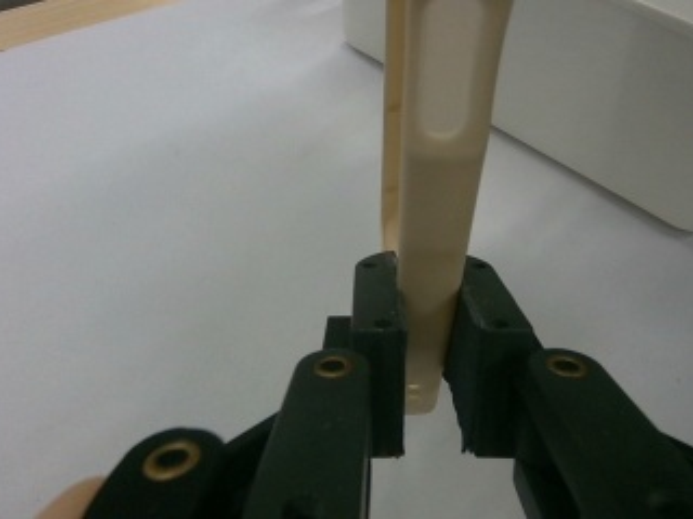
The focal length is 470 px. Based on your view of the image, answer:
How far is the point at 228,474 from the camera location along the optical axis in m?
0.062

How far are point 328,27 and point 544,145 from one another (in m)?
0.198

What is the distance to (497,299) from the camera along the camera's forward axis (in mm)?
87

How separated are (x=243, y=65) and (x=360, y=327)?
0.291 meters

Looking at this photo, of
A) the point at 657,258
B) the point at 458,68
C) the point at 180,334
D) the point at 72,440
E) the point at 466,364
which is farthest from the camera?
the point at 657,258

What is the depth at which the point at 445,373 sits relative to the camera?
0.101 m

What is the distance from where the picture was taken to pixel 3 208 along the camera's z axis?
0.773 ft

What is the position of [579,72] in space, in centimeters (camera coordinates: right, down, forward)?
(11.6, -9.3, 22.5)

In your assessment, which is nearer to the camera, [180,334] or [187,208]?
[180,334]

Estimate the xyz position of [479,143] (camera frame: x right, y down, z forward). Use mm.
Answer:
(20, -17, 70)

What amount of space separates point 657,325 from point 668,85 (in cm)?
11.0

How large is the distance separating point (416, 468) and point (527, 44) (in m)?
0.210

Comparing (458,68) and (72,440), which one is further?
(72,440)

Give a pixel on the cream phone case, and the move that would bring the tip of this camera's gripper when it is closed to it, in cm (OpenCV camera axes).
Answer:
(438,161), offset (-0.4, -2.3, -4.1)

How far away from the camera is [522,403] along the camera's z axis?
7.3 cm

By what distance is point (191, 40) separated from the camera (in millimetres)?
339

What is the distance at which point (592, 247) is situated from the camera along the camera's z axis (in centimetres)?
23.6

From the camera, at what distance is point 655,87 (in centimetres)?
20.4
